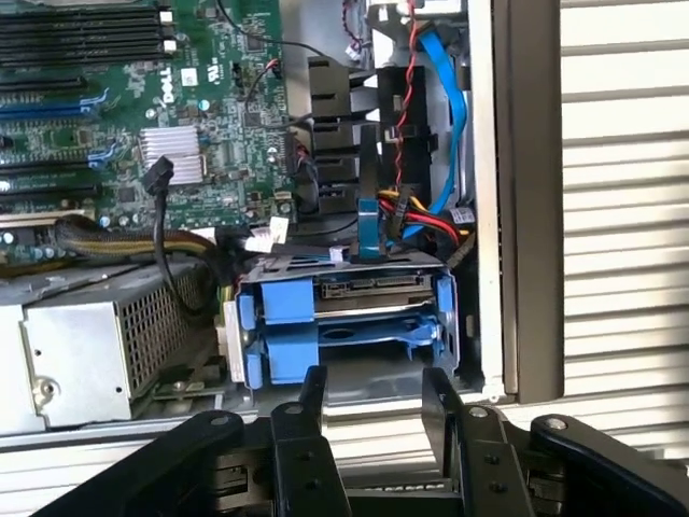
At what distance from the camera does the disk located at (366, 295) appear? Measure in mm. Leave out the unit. 231
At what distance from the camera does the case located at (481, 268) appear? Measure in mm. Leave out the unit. 212
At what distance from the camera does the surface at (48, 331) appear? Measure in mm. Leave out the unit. 209
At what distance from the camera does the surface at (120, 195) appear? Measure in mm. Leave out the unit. 343
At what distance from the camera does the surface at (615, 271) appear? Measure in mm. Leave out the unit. 392
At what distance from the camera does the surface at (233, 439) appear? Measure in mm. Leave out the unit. 95
